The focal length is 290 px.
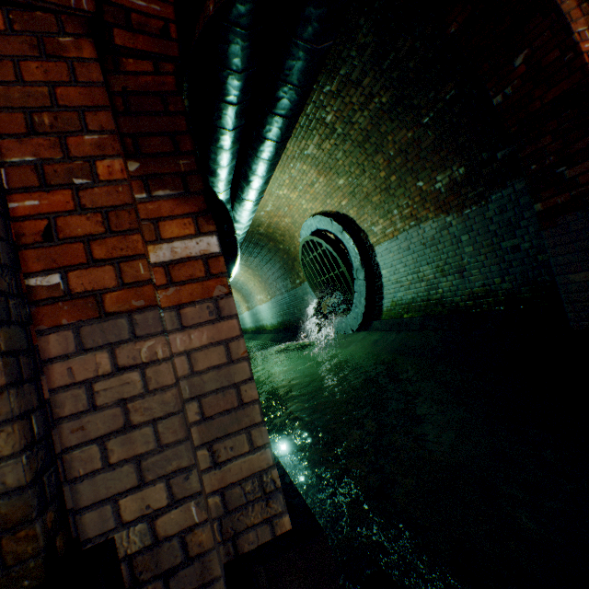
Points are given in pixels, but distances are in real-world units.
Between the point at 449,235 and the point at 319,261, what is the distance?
4.12 meters

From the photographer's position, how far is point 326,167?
635 centimetres

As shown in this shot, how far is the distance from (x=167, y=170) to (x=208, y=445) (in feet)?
3.79

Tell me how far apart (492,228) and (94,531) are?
16.0ft

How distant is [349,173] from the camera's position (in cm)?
613

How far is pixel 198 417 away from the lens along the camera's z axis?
1.17m

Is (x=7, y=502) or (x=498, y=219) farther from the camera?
(x=498, y=219)

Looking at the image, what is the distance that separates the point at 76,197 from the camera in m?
1.01

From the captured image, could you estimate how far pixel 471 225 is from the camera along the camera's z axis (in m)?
4.34

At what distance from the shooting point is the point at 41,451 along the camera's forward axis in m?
0.90

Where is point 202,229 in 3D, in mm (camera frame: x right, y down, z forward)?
(-401, -281, 1276)

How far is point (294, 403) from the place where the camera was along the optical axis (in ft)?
15.7

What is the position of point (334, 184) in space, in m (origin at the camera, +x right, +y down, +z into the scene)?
(0.91, -2.49, 6.67)

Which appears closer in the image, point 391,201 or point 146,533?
point 146,533

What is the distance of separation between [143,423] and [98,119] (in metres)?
1.08

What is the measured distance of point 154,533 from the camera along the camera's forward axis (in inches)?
37.3

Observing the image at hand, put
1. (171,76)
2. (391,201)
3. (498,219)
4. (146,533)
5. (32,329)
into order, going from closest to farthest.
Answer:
(146,533), (32,329), (171,76), (498,219), (391,201)

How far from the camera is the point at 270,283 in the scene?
15203 millimetres

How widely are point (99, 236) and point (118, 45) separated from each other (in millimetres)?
867

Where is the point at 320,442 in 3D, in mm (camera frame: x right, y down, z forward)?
(260, 1466, 2922)

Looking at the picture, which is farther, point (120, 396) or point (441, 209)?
point (441, 209)

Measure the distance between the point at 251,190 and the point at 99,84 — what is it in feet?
15.9

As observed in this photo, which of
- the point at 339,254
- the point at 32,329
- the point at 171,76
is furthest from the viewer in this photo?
the point at 339,254
